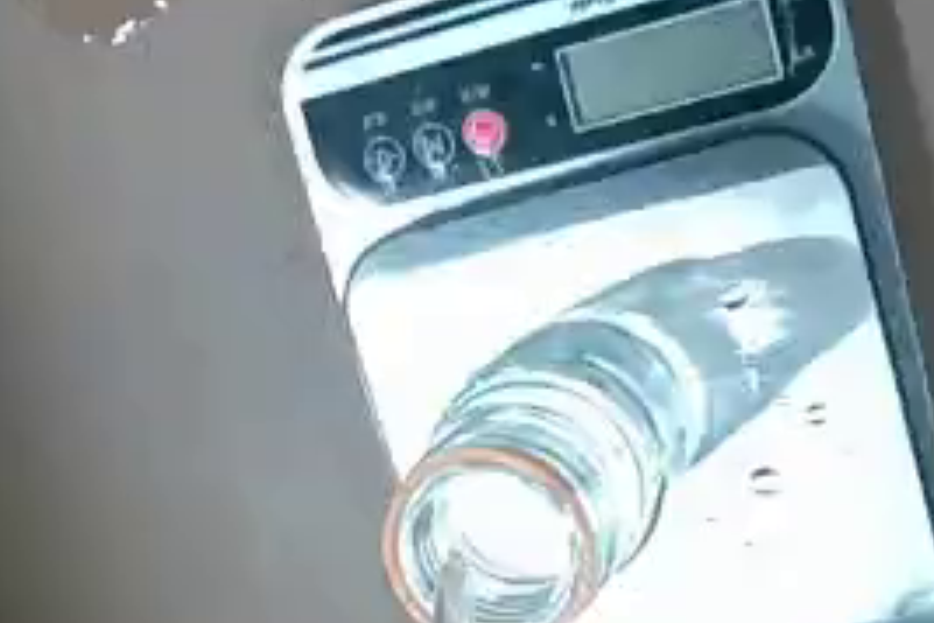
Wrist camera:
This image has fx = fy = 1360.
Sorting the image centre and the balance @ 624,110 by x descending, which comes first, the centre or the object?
the object
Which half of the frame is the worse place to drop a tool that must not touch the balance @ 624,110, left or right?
right
